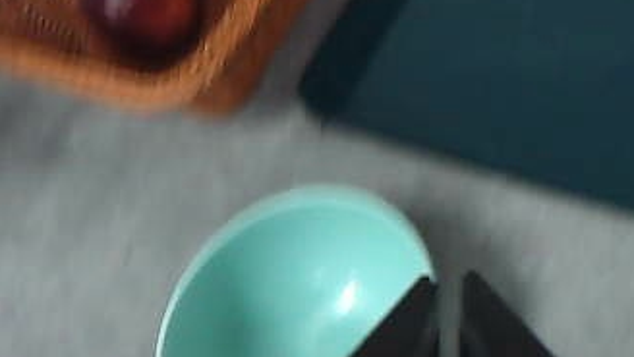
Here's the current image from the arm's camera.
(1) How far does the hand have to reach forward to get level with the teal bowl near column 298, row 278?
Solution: Approx. 23.9 cm.
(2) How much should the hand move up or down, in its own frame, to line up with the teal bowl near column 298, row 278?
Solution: Down 15.3 cm.
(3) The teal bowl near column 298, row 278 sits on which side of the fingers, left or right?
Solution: Left.
